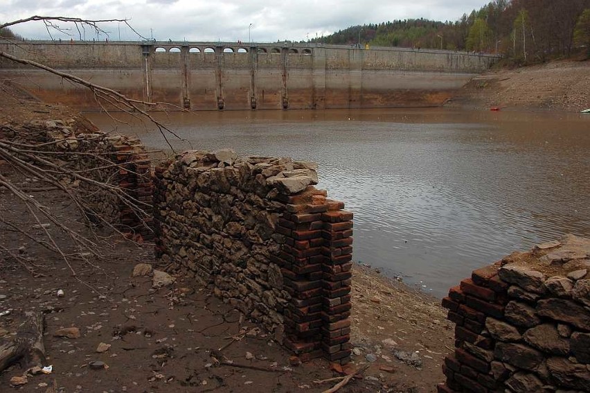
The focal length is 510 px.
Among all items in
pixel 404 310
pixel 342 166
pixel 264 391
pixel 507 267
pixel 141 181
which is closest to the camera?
pixel 507 267

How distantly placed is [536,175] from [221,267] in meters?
13.9

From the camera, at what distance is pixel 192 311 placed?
6109 mm

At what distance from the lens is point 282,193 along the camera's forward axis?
5008mm

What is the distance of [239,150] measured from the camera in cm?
2345

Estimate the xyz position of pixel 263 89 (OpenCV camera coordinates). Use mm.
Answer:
(-3445, -11734, 56062)

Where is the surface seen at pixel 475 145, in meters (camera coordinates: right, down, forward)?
(8.86, -2.52, 25.19)

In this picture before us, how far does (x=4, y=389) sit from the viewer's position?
422 cm

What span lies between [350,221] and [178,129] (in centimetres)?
2996

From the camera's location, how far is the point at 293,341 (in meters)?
5.05

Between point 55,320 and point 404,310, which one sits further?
point 404,310

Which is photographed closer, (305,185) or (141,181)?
(305,185)

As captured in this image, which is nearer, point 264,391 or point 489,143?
point 264,391

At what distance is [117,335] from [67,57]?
1948 inches

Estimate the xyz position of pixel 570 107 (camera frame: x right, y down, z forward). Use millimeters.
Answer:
(25211, -8118, 46969)

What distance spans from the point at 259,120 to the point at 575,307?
131 feet

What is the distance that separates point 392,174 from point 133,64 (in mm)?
40130

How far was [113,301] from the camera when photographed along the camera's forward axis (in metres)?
6.32

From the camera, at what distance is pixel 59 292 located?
6.45 m

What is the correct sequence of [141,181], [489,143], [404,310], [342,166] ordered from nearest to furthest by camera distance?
[404,310], [141,181], [342,166], [489,143]

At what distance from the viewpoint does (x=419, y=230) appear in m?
11.0

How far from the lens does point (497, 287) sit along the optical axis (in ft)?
10.9

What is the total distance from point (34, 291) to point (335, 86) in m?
55.7
